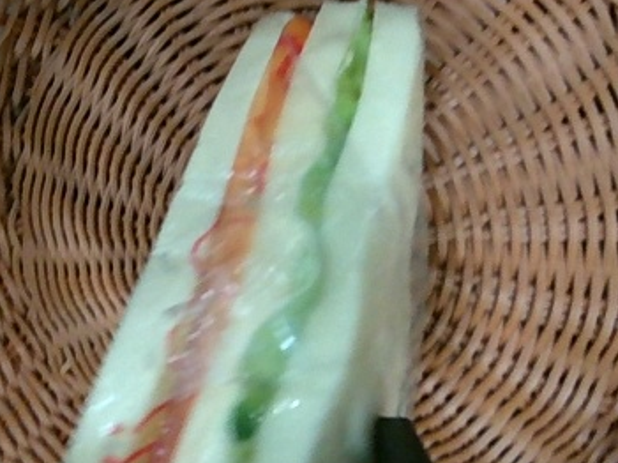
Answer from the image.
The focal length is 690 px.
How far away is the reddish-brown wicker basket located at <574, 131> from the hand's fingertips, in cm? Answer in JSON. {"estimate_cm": 13.0}
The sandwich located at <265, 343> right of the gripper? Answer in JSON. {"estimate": true}
